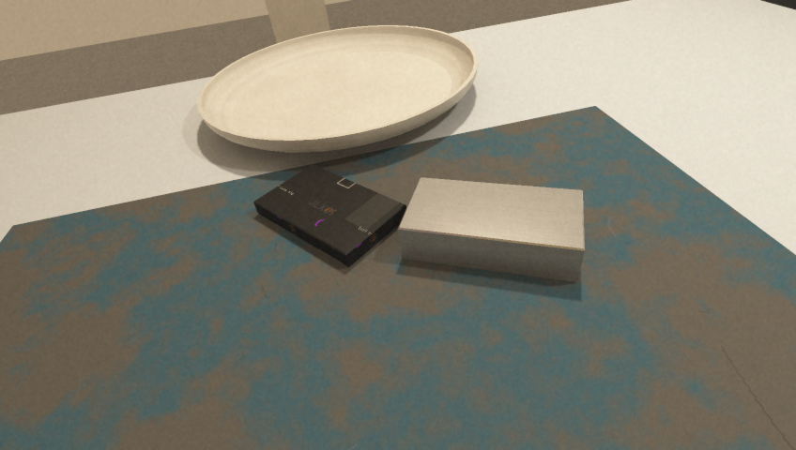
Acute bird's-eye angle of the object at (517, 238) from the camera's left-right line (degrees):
17
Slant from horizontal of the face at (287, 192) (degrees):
0
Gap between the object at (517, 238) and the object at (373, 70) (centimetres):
6.8
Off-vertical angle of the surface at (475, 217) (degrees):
90
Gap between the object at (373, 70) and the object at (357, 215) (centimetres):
1.1
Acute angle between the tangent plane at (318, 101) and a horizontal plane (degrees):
0
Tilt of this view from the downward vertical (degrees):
49
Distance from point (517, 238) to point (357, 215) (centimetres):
10.3
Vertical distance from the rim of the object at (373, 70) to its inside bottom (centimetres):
2.2
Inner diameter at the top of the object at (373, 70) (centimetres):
26.3
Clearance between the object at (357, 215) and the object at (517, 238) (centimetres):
0.7
